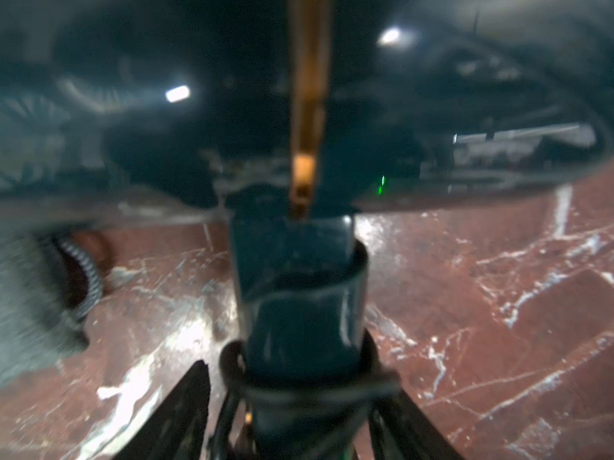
Could you estimate how far pixel (33, 398) is from the camera (mm)? 102 mm from the camera.
For pixel (17, 443) and pixel (89, 304), which is farther from the camera? Pixel (17, 443), by depth.
Depth of pixel (137, 409) from the viewer (mm)? Pixel (137, 409) sits about 110 mm away.
Camera distance of pixel (146, 229) (mm)? Roughly 86 mm.
In this picture, how far from the camera is pixel (389, 373) (mm)? The depth is 72 mm.
Using depth, how far is pixel (89, 304) from pixel (146, 229) (mm)? About 29 mm apart.
Give the depth of pixel (89, 279) relative to the camera. (Unit: mm) That's 80 mm.
Tell me how far it is between pixel (389, 373) and pixel (89, 279). (Unit: mm) Roughly 97 mm.
